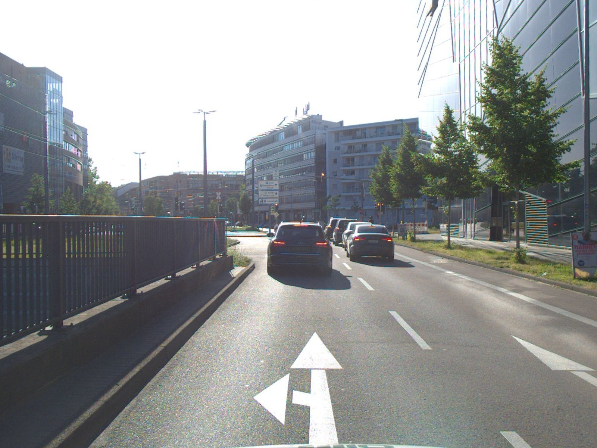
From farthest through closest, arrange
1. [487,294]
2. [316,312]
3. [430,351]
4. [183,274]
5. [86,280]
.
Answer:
[487,294], [183,274], [316,312], [430,351], [86,280]

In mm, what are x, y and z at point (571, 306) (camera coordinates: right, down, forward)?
(5167, 1490, 11282)

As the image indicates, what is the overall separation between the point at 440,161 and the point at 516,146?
988 cm

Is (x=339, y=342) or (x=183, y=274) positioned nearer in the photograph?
(x=339, y=342)

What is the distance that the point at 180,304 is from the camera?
9927 mm

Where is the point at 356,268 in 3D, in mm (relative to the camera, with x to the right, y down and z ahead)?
(1907, 1390, 19782)

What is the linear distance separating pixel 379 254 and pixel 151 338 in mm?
16685

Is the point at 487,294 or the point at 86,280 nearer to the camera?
the point at 86,280

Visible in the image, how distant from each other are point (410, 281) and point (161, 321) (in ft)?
28.8

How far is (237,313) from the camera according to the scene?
393 inches

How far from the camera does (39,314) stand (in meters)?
5.09

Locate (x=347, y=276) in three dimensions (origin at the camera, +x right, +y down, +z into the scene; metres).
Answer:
(1.38, 1.39, 16.85)

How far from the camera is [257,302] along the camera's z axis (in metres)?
11.4

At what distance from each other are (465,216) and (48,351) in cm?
4127

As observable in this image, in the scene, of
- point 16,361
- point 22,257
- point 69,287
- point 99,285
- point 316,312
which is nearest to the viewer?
point 16,361

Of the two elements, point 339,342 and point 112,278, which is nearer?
point 112,278

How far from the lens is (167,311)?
9090 millimetres

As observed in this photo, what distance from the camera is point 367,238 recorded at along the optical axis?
23.1m

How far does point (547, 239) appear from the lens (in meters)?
29.1

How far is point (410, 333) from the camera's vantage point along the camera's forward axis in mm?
8456

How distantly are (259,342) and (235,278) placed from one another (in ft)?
21.8

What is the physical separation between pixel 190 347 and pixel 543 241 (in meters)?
26.0

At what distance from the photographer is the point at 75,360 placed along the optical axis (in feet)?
17.7
